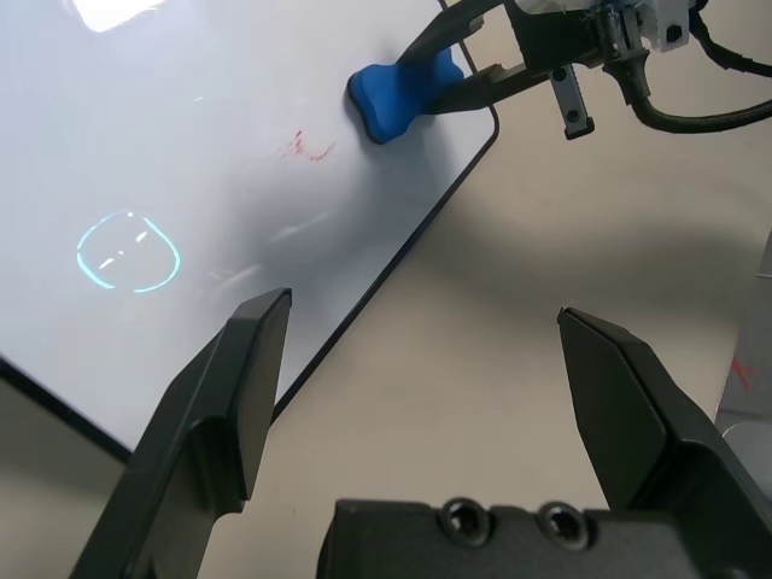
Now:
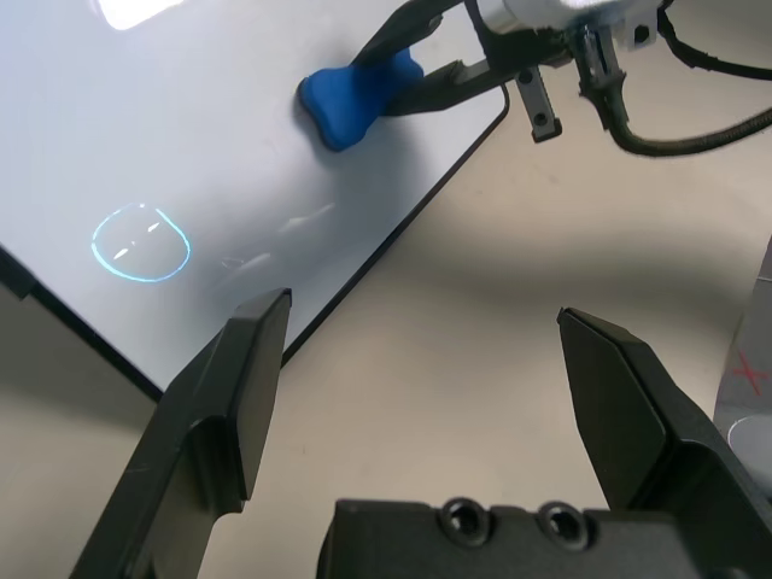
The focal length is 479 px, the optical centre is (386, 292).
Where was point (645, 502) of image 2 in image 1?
on the gripper
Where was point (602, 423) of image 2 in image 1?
on the gripper
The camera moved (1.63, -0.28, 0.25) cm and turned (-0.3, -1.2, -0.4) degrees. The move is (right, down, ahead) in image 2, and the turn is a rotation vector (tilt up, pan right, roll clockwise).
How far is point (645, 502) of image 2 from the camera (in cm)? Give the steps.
Match in image 1: it moves with the camera, so can't triangulate
Estimated depth: about 8.6 cm
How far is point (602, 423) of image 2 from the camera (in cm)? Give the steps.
Match in image 1: it moves with the camera, so can't triangulate
Estimated depth: about 10.0 cm
